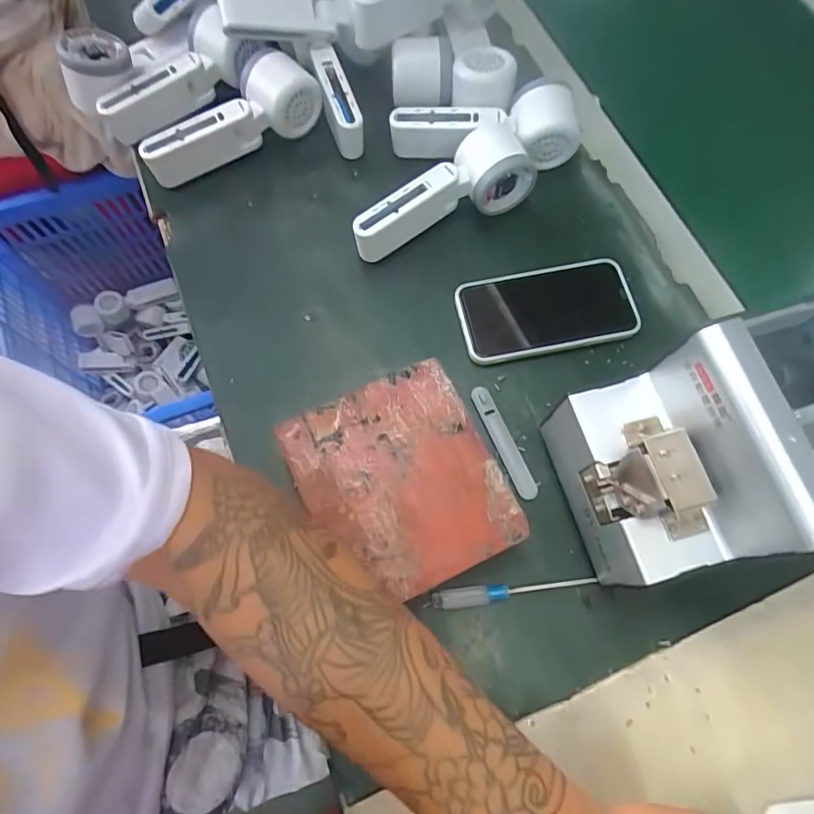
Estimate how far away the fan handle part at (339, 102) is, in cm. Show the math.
Edges: (321, 46), (359, 158)
Real size across the view ~ 10.9 cm
Size in pixels = sqrt((359 - 321)**2 + (158 - 46)**2) = 118 px
Focal length ~ 520 px
Distance = focal length * real size / size in pixels = 520 * 10.9 / 118 = 48.0 cm
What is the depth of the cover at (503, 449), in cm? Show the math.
Edges: (476, 387), (532, 500)
Real size across the view ~ 9.7 cm
Size in pixels = sqrt((532 - 476)**2 + (500 - 387)**2) = 126 px
Distance = focal length * real size / size in pixels = 520 * 9.7 / 126 = 40.0 cm
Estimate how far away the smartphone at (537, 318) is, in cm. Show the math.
Edges: (461, 327), (631, 295)
Real size across the view ~ 14.4 cm
Size in pixels = sqrt((631 - 461)**2 + (327 - 295)**2) = 173 px
Distance = focal length * real size / size in pixels = 520 * 14.4 / 173 = 43.3 cm
